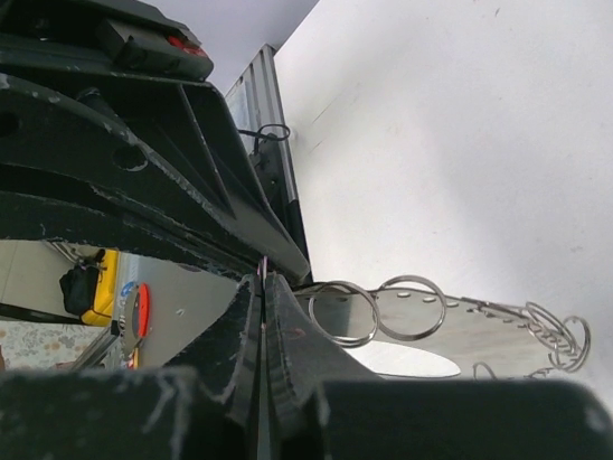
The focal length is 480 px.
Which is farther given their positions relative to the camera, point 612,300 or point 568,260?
point 568,260

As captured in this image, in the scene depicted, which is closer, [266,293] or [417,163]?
[266,293]

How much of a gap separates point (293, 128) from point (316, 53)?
111mm

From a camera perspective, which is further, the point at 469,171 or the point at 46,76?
the point at 469,171

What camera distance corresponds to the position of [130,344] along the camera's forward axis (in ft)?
2.72

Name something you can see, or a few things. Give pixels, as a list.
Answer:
- keyring [465, 335]

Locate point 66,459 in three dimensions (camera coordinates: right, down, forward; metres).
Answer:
(-0.015, 0.014, 0.029)

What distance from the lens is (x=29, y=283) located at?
2678 mm

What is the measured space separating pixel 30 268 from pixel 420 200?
9.419 feet

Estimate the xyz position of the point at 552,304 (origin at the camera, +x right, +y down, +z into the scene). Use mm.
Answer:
(154, 47, 315)

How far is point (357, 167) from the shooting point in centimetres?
51.0

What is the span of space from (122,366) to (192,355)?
840 millimetres

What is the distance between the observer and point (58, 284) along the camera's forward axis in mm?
2765

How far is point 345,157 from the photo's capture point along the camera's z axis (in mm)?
532

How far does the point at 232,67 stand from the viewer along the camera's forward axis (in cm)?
83.2

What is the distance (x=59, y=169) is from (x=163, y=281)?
739 millimetres

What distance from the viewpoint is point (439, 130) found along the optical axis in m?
0.44

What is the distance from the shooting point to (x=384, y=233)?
1.472 feet
